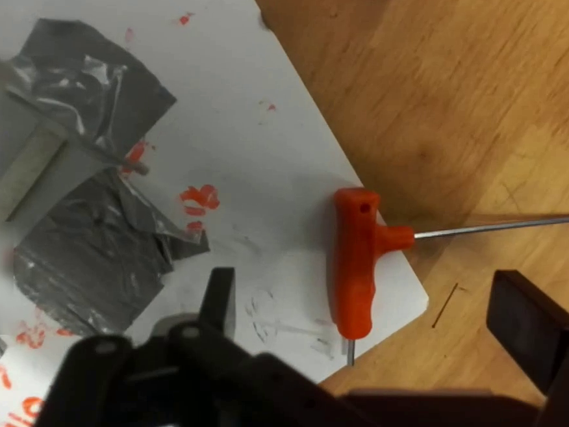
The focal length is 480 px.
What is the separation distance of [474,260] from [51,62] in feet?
0.59

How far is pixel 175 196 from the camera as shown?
170 millimetres

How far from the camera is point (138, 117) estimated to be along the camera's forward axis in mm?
161

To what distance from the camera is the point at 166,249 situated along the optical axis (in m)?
0.17

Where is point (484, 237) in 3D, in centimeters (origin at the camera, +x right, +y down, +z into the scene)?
(8.6, 1.0, 20.7)

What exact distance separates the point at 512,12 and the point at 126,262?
0.17 metres

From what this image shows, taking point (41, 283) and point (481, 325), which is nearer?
point (41, 283)

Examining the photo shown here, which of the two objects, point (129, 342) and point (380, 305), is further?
point (380, 305)

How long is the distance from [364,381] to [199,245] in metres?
0.10

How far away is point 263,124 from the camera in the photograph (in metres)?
0.17

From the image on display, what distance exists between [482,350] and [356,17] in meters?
0.16

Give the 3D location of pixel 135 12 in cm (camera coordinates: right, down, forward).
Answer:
(-4.8, -6.5, 15.4)

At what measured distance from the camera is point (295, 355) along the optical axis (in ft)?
0.64

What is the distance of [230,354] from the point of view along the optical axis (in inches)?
4.10

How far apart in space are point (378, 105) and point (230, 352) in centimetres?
11.7

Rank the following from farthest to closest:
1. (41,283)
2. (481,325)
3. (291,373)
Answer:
(481,325) → (41,283) → (291,373)

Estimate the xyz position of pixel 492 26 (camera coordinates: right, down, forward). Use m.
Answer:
(0.079, -0.071, 0.184)

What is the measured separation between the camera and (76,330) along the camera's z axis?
0.17m

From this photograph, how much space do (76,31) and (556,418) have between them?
161 mm

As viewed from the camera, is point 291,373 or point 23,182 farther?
point 23,182

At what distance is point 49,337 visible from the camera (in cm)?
17.4

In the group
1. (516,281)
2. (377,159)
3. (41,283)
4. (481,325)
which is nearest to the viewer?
(516,281)

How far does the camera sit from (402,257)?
19.4 cm
